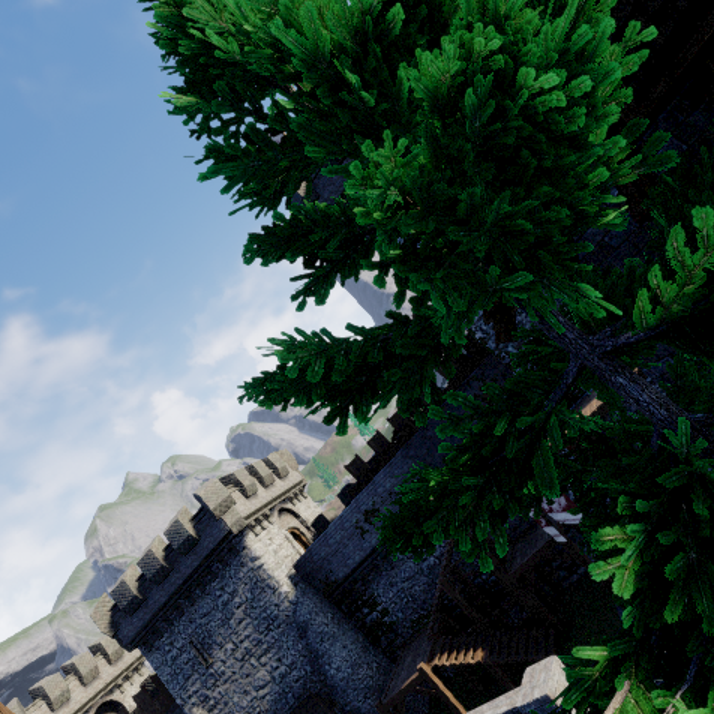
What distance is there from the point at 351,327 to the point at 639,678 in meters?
2.18

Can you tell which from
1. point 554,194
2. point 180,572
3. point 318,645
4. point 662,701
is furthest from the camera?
point 180,572

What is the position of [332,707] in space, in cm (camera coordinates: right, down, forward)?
(-126, 1809, 2686)

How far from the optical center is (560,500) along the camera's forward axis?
1927cm

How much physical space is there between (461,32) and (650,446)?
2667 millimetres

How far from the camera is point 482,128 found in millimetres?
1545

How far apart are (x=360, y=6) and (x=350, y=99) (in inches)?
14.6

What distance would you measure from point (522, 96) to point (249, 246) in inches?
87.6

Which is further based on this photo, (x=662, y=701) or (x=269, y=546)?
(x=269, y=546)

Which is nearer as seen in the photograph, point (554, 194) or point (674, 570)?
point (554, 194)

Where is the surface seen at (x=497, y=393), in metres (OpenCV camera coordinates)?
(0.84, 0.21, 2.88)

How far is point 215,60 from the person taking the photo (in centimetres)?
313

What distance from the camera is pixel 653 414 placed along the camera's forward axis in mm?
2642

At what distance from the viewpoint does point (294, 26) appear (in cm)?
210

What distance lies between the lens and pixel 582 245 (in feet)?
6.88

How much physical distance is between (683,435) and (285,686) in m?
31.7

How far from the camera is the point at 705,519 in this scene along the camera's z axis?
207cm

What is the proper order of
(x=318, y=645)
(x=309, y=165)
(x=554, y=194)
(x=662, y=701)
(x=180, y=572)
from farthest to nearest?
(x=180, y=572) > (x=318, y=645) > (x=309, y=165) > (x=662, y=701) > (x=554, y=194)

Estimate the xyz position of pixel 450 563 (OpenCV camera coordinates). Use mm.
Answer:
(4659, 10054, 24705)

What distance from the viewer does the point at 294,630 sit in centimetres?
2801

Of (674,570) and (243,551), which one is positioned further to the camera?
(243,551)

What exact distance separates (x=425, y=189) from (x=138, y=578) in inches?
1345

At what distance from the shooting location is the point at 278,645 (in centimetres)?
2827
